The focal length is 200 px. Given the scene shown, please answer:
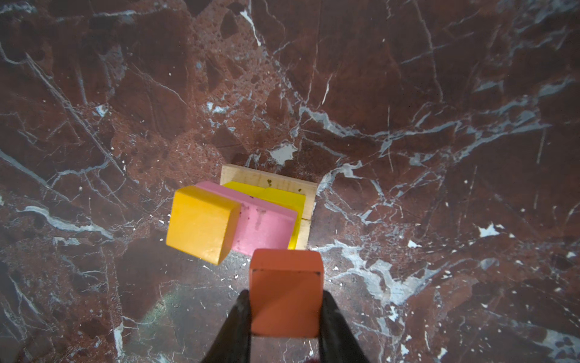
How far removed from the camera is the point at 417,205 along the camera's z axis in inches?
5.98

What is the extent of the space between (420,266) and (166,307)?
239 millimetres

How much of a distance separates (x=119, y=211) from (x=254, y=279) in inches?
7.61

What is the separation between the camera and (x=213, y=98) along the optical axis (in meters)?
0.168

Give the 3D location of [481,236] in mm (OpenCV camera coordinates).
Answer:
(144, 36, 147)

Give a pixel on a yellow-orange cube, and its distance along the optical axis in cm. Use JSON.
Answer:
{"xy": [201, 225], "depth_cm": 10.1}

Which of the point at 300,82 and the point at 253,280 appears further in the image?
the point at 300,82

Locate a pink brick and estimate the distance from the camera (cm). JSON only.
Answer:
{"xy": [266, 226], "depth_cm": 11.1}

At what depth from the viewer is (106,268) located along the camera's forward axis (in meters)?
0.217

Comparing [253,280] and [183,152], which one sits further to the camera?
[183,152]

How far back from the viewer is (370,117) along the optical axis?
14.9 centimetres

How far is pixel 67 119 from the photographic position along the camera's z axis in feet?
0.646

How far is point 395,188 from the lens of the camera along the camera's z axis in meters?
0.153

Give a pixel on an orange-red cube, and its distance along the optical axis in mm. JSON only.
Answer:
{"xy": [287, 298], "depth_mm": 81}

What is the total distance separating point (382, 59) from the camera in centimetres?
14.2

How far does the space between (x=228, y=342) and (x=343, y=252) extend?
123 mm

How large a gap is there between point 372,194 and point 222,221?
0.374ft

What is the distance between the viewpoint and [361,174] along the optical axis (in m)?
0.156

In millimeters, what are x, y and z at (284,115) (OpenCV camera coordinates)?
(2, -49, 160)
